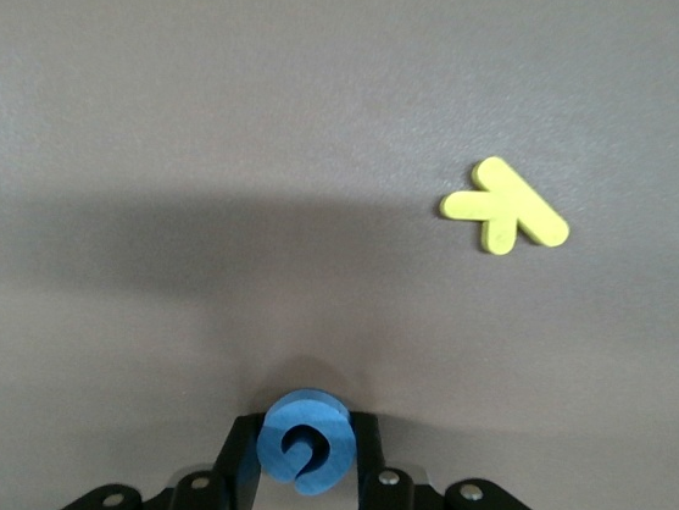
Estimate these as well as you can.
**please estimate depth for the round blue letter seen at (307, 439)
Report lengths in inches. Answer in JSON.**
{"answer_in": 5.8}

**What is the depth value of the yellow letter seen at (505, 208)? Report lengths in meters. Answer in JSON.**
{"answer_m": 0.137}

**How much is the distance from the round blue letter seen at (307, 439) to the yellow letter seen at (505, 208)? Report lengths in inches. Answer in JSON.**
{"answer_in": 3.7}

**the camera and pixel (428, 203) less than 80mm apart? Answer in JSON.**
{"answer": false}

